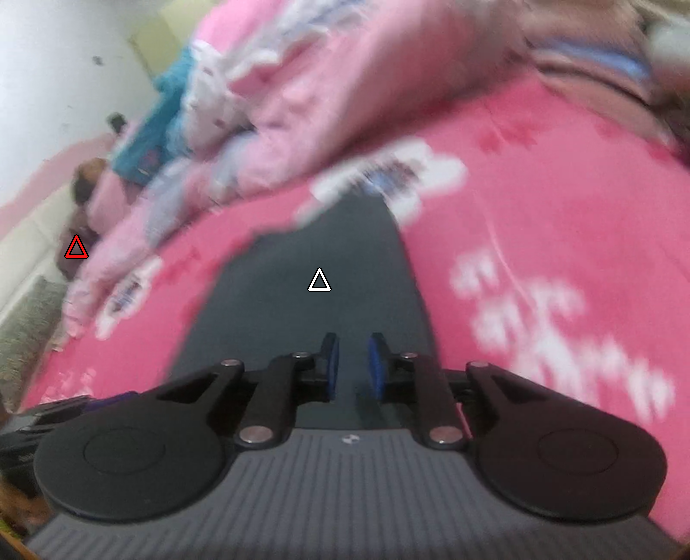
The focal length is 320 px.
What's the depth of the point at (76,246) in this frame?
The point at (76,246) has a depth from the camera of 831 millimeters.
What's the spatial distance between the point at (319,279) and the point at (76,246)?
Measured in 3D, the distance from the point at (319,279) to the point at (76,246) is 1116 millimeters.
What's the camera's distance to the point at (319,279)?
The point at (319,279) lies at roughly 238 millimeters from the camera.
